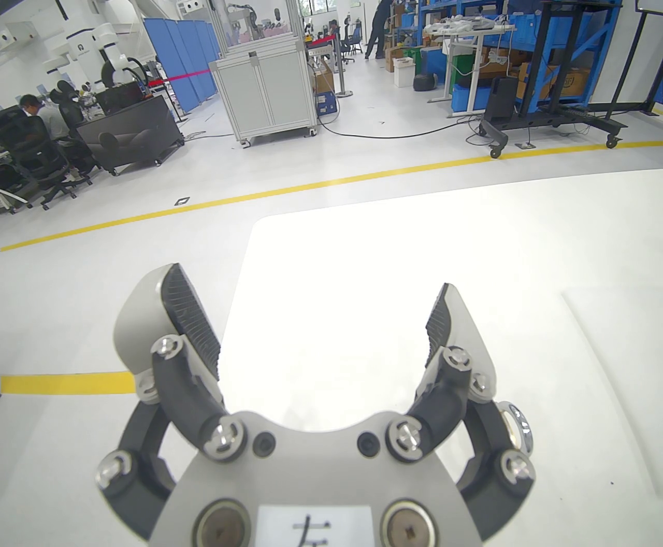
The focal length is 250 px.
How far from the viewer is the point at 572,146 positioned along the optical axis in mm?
1741

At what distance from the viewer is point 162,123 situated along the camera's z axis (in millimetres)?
2981

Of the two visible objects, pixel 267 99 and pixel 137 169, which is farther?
pixel 137 169

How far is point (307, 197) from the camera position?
182.4 centimetres

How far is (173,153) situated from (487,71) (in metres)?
3.71

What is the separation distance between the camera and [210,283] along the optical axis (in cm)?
138.0

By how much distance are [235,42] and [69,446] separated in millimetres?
3239

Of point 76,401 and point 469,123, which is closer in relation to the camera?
point 76,401

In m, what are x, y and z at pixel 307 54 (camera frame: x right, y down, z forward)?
(-0.155, -2.184, 2.377)

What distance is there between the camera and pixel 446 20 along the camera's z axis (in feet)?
7.41

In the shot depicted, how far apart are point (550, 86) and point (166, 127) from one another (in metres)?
4.10

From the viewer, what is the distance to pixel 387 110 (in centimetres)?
296.2

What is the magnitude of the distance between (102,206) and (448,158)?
10.753ft

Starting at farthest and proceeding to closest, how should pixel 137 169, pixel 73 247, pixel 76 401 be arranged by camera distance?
pixel 137 169 → pixel 73 247 → pixel 76 401

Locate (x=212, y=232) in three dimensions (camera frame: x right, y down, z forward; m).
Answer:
(-0.774, -0.282, 1.719)

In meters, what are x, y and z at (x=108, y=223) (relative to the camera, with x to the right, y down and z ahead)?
(-1.910, -0.442, 2.117)

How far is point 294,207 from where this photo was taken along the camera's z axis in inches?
69.50

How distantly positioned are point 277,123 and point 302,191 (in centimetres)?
129.8

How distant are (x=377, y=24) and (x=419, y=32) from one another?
1.91m

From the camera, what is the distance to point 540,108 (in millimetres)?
1888

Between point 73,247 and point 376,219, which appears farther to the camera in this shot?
point 73,247

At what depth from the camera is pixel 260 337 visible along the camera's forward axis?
30.4cm

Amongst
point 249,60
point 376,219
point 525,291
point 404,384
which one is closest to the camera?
point 404,384
